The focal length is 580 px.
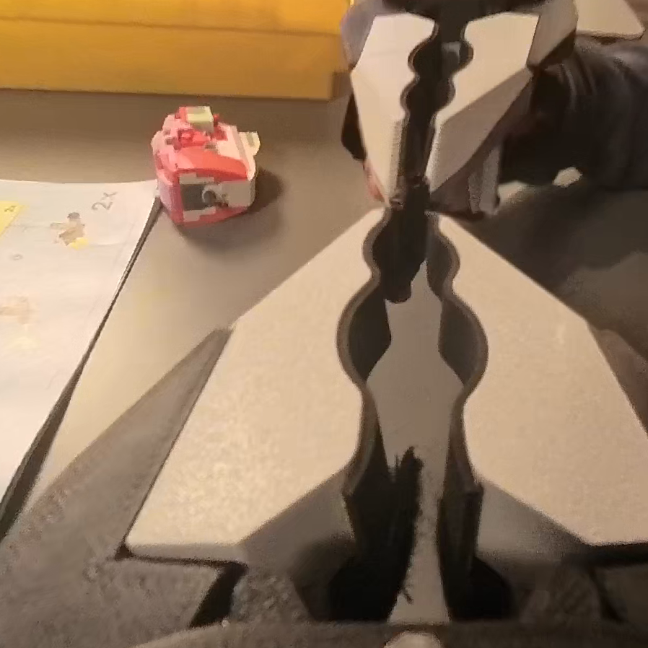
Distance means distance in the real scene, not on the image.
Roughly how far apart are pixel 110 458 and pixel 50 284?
0.23 metres

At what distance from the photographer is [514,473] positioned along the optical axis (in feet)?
0.23

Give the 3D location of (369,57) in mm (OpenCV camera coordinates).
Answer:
(17, -93, 195)

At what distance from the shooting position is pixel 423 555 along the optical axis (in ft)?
0.64

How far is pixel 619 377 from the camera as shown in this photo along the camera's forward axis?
0.266 ft

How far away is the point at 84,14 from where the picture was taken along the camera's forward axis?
361 millimetres

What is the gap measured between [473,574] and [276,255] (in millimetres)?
173

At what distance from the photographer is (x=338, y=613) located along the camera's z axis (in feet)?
0.61

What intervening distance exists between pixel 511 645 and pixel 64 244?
0.29m

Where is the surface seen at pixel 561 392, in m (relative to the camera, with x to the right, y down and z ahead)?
(0.035, 0.010, 0.080)

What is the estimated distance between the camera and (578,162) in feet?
1.01

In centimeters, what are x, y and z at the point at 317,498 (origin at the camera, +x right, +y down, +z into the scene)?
(0.0, 2.0, 7.2)

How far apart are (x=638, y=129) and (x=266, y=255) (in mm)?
215

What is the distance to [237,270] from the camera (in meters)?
0.29

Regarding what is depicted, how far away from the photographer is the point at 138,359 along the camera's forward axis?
0.26 m

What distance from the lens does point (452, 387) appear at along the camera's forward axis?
0.24 meters
